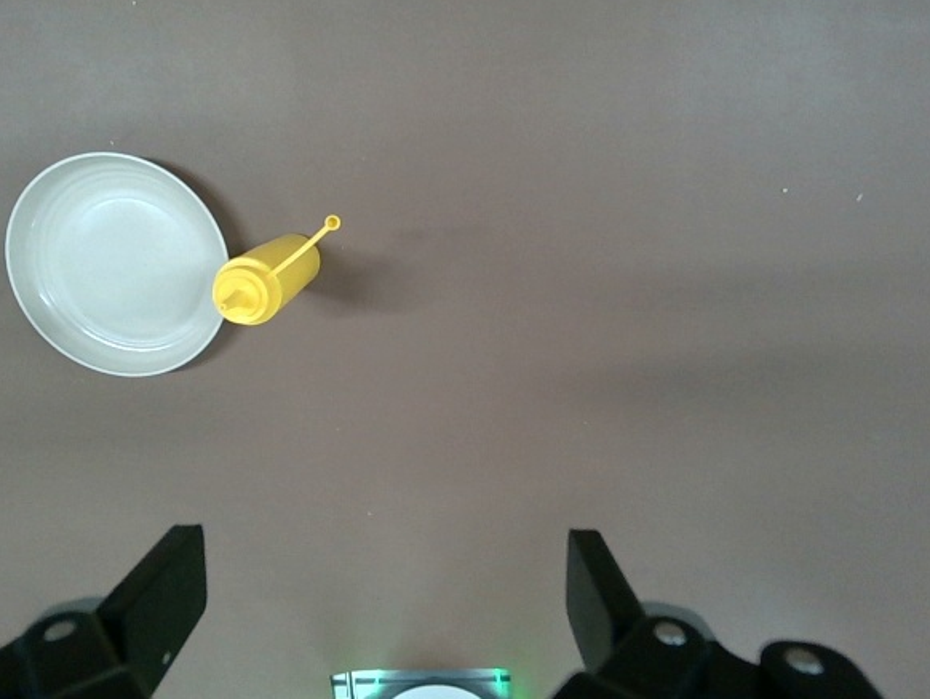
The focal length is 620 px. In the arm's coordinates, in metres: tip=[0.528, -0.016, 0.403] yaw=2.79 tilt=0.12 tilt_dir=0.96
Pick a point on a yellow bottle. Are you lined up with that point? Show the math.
Yellow bottle: at (256, 283)
Spot straight below the gripper: (429, 279)
Gap right in the picture ≈ -0.110 m
Gap up in the picture ≈ 0.024 m
Picture right, in the arm's axes = (cos(yaw), sin(yaw)) = (cos(2.79), sin(2.79)) = (-0.939, 0.344)
Picture up, in the arm's axes = (-sin(yaw), cos(yaw)) = (-0.344, -0.939)
Move = gap right × picture right + gap up × picture up = -0.110 × (-0.939, 0.344) + 0.024 × (-0.344, -0.939) = (0.095, -0.060) m
Goal = tip + move = (0.528, -0.016) + (0.095, -0.060) = (0.623, -0.076) m
Length of the move = √(0.095² + (-0.060)²) = 0.112 m
Lined up (within 0.02 m)? 0.112 ≥ 0.02, so no
